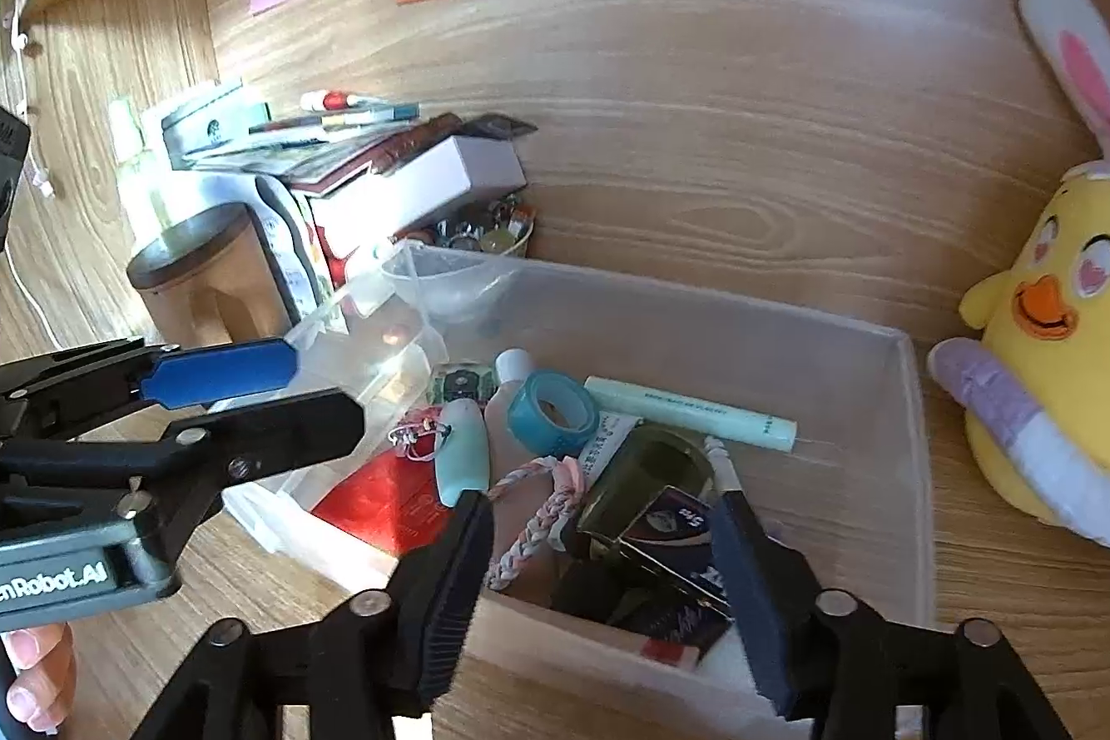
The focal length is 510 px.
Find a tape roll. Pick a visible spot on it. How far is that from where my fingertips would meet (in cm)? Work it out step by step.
Where the fingertips would meet: at (601, 519), depth: about 12.9 cm
Tape roll: at (546, 435), depth: about 21.9 cm
Forward = object depth - fingertip depth = 21.9 - 12.9 = 9.0 cm
Right of the fingertips: about -2.3 cm
Down from the fingertips: about -1.2 cm
Distance = sqrt(forward^2 + right^2 + down^2) = sqrt(9.0^2 + (-2.3)^2 + (-1.2)^2) = 9.4 cm
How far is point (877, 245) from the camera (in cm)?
27.5
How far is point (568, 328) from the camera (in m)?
0.26
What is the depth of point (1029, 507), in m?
0.17
